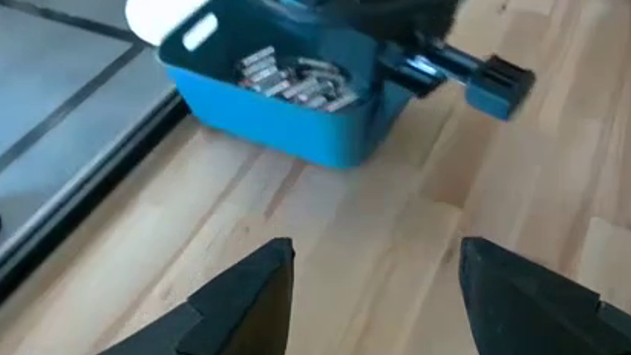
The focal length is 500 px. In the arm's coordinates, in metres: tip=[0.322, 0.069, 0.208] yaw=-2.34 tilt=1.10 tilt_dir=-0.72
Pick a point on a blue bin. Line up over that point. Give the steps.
Blue bin: pixel (307, 126)
Where the gripper would land: below the picture
Offset right in the picture ≈ -0.049 m
Offset up in the picture ≈ 0.217 m
Picture right, in the arm's axes = (cos(yaw), sin(yaw)) = (cos(-2.34), sin(-2.34)) = (-0.696, -0.718)
Picture up, in the arm's axes = (-sin(yaw), cos(yaw)) = (0.718, -0.696)
Move = offset right × picture right + offset up × picture up = -0.049 × (-0.696, -0.718) + 0.217 × (0.718, -0.696) = (0.190, -0.116) m
Target = tip + move = (0.322, 0.069) + (0.190, -0.116) = (0.512, -0.047) m
Length of the move = √(0.190² + (-0.116)²) = 0.223 m
Already lined up (within 0.02 m)? 0.223 ≥ 0.02, so no
